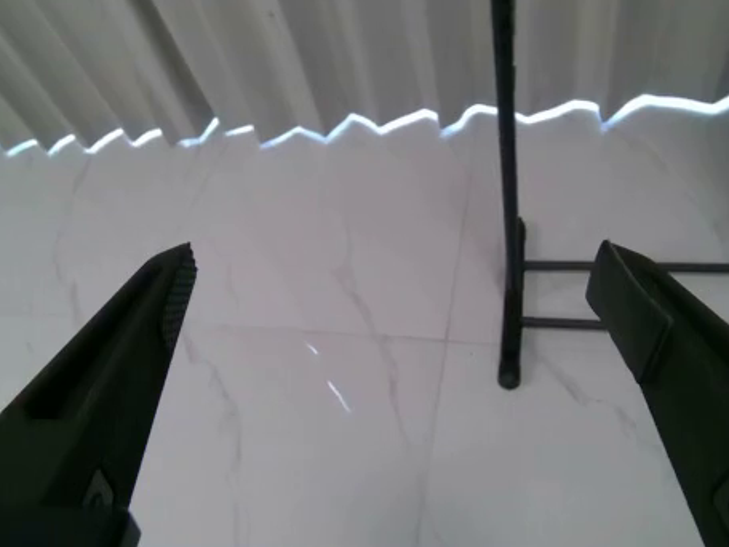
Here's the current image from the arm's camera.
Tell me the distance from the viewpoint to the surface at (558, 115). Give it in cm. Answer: roughly 134.8cm
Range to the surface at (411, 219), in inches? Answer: roughly 49.9in
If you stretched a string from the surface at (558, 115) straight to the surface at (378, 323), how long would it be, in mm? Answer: roughly 737mm
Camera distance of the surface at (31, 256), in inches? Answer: roughly 59.2in
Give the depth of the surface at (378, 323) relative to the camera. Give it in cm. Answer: roughly 112.0cm
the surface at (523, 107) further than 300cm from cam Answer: nope
